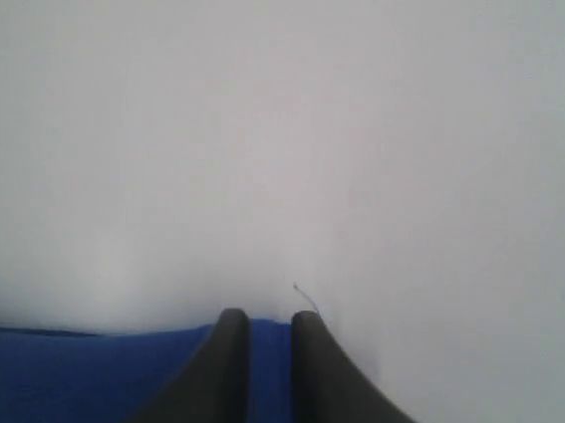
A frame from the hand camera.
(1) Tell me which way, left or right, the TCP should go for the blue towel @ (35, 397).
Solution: Left
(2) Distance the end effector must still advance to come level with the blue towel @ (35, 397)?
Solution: 3.0 cm
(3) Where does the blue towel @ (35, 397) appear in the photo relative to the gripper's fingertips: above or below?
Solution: Below
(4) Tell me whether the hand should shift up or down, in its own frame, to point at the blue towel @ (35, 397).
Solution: Down
